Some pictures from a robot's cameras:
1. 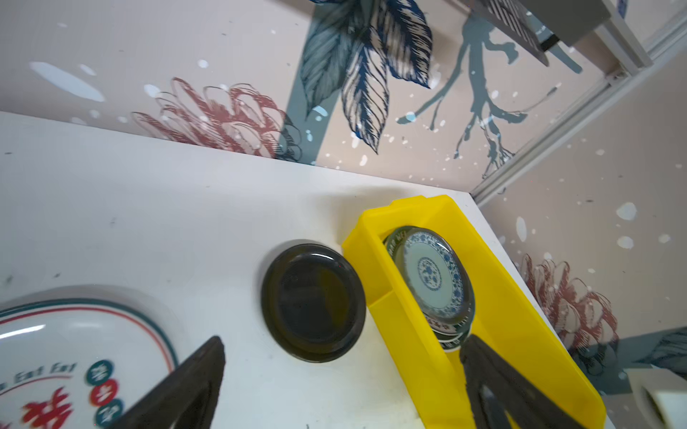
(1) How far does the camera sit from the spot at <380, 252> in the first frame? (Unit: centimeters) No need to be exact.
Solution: 33 cm
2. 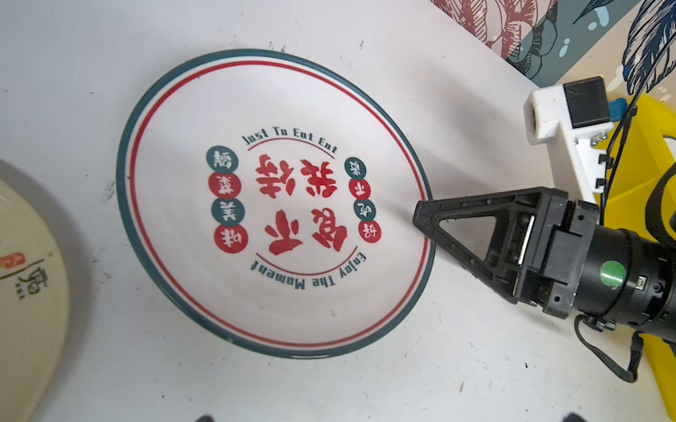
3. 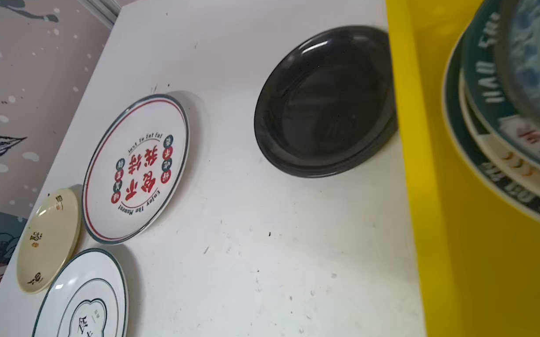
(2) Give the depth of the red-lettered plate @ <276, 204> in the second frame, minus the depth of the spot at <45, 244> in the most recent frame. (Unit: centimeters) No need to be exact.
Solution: -22 cm
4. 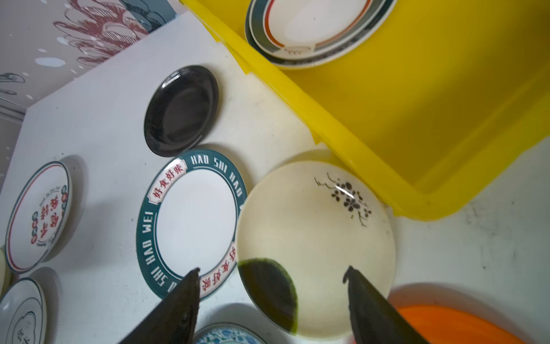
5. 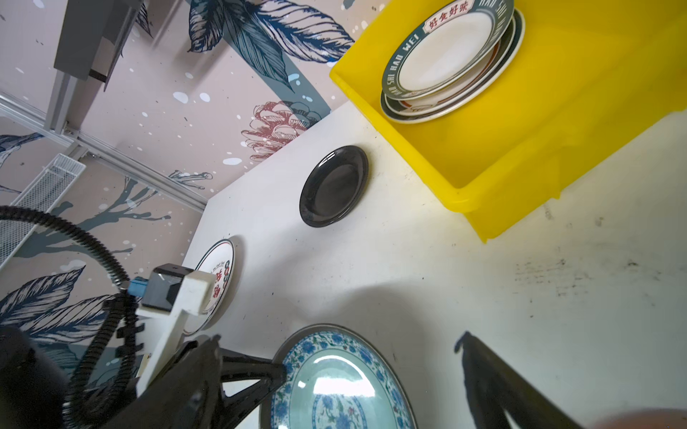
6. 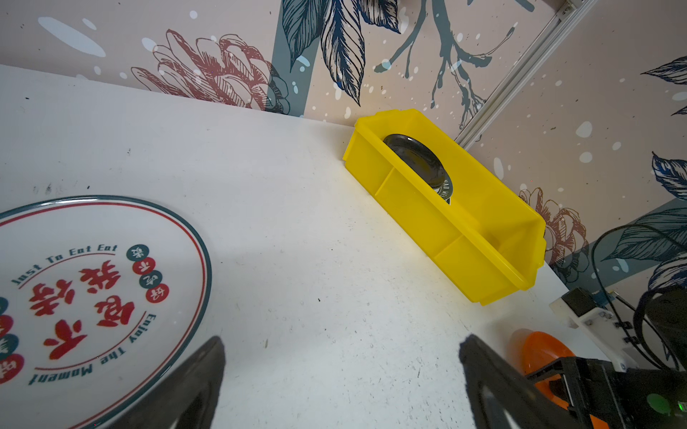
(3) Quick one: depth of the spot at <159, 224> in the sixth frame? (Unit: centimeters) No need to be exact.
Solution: 27 cm
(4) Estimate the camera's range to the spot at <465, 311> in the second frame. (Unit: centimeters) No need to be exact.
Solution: 27 cm
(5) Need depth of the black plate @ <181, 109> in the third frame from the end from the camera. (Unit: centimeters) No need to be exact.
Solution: 33 cm
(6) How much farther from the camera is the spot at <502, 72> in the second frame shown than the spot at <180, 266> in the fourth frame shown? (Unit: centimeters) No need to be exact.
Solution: 20 cm
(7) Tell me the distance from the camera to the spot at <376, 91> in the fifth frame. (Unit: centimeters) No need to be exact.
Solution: 44 cm
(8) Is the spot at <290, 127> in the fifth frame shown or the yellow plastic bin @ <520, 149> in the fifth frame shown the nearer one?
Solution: the yellow plastic bin @ <520, 149> in the fifth frame shown
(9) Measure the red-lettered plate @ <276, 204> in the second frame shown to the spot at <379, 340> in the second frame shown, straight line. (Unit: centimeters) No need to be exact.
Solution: 11 cm
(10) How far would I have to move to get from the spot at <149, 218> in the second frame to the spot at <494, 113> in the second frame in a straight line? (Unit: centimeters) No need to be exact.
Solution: 37 cm
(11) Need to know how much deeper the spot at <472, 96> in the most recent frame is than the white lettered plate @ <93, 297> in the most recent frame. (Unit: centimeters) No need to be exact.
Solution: 49 cm
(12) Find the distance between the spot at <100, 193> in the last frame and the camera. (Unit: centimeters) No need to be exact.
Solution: 28 cm
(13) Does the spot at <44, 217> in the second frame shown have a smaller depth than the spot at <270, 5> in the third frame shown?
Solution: yep
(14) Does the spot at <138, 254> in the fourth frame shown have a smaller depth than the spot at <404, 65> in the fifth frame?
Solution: yep
